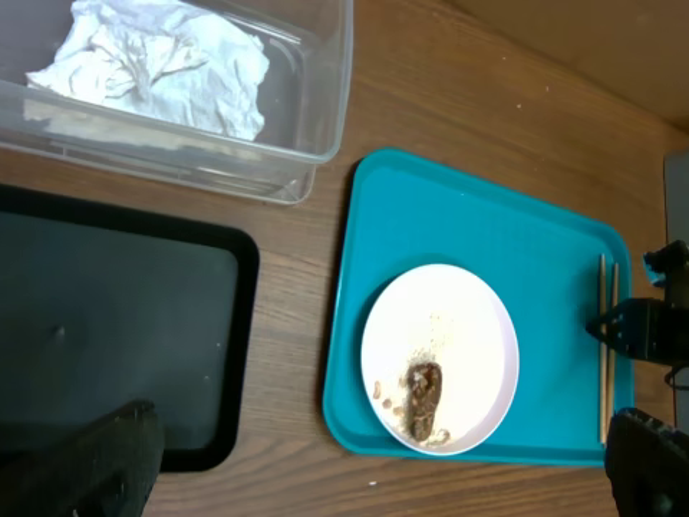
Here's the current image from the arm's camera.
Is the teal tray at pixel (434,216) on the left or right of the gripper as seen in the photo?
right
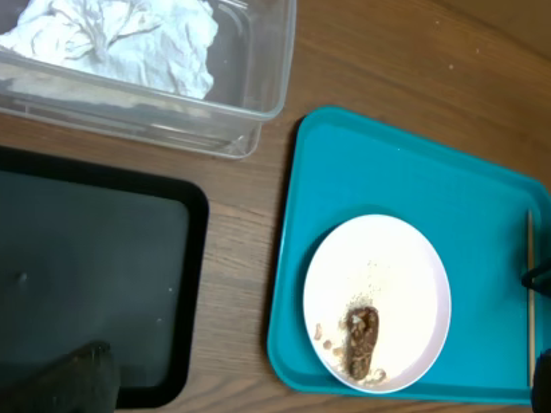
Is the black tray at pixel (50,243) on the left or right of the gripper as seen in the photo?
left
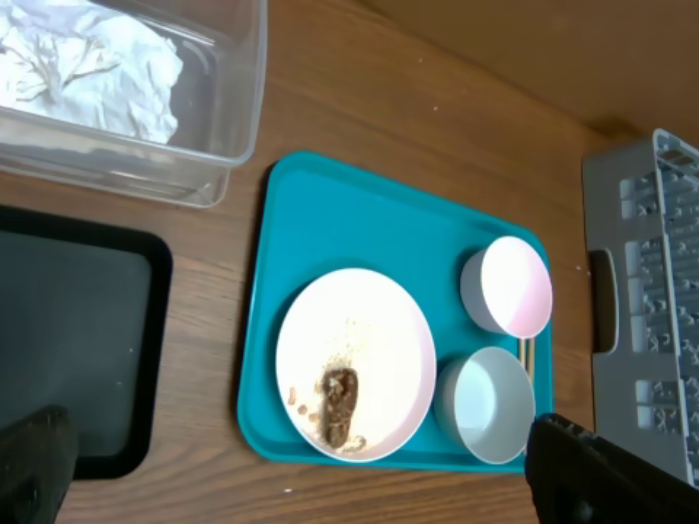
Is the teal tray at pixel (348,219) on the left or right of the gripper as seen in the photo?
right
